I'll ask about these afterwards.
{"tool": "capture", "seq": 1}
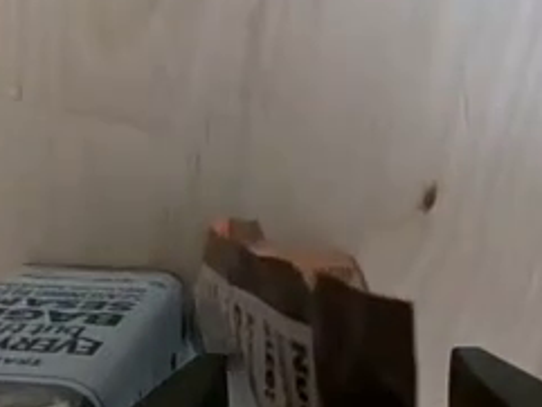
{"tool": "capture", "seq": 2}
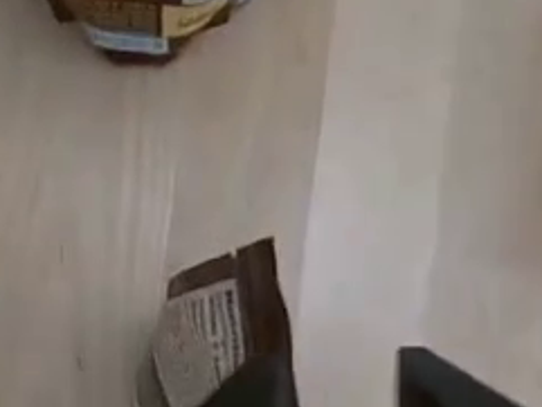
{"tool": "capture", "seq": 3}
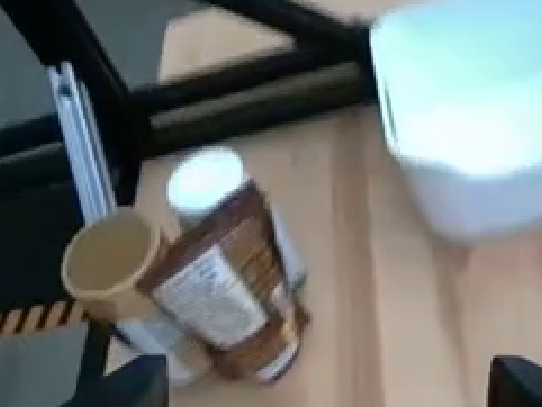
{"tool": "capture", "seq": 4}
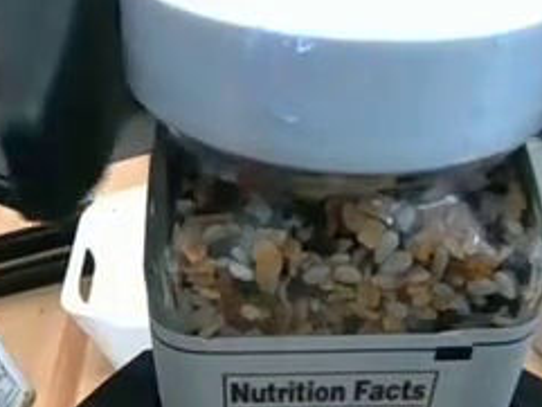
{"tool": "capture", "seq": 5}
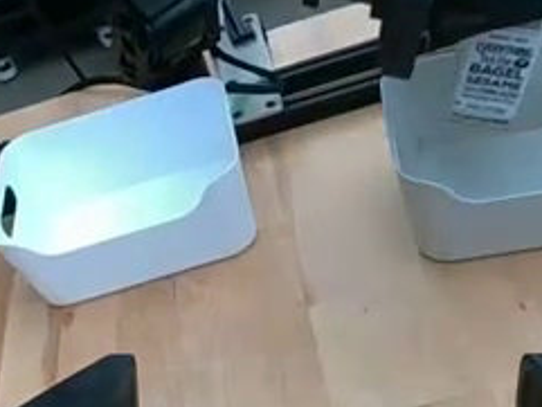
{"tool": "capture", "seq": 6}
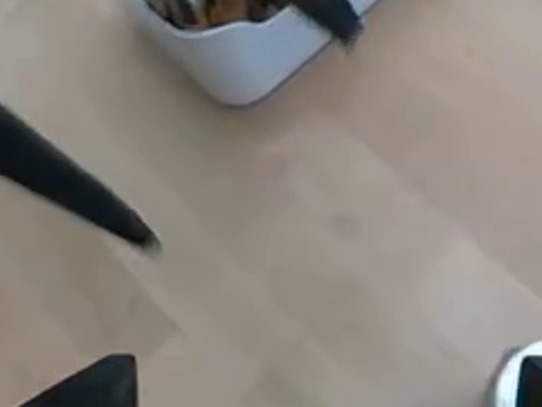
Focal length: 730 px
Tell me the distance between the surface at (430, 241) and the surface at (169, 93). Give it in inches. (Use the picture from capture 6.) They're about 7.0 inches apart.
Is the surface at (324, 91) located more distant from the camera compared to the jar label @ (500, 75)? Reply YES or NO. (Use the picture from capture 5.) YES.
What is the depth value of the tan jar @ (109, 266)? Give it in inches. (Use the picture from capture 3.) 14.7 inches from the camera.
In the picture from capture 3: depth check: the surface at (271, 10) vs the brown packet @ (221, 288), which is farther I'd go with the surface at (271, 10).
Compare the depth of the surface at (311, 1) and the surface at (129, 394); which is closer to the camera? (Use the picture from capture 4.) The surface at (311, 1) is the nearer one.
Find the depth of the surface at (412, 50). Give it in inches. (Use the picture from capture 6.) The surface at (412, 50) sits about 16.5 inches away.
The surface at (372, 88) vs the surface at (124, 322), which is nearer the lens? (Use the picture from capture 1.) The surface at (124, 322) is nearer the lens.
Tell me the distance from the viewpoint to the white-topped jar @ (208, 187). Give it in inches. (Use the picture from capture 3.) The depth is 15.4 inches.
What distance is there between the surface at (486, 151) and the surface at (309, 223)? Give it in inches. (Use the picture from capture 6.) approx 3.9 inches
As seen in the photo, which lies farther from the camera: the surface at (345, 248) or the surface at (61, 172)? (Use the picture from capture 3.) I think the surface at (61, 172).
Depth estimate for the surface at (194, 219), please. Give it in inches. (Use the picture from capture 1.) Maybe 6.6 inches.
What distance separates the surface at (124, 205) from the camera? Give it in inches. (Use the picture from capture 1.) The depth is 6.6 inches.
